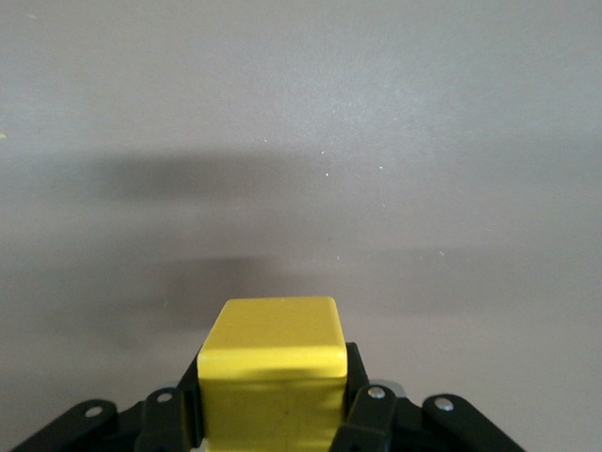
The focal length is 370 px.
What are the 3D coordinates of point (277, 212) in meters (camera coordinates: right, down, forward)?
(-0.018, -0.010, 0.248)

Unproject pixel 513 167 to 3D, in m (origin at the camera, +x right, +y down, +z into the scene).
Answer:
(0.144, -0.041, 0.248)

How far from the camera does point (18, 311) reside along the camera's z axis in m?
0.256

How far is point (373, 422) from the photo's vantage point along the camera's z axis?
0.324ft

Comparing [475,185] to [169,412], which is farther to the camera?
[475,185]

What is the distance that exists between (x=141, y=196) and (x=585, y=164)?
12.00 inches

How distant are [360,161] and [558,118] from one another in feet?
0.447

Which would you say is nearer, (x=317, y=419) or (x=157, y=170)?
(x=317, y=419)

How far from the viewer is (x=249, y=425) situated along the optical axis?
122 mm

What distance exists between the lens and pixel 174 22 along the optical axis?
22.0cm

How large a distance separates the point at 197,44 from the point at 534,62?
0.708ft

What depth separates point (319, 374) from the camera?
0.385 ft

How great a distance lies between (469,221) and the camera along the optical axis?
25.6cm

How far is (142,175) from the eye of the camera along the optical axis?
0.239 metres

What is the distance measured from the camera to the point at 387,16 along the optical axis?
0.735ft

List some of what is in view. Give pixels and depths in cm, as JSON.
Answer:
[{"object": "block", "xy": [271, 368], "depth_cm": 11.7}]

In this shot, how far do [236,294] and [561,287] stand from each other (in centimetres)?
24.1
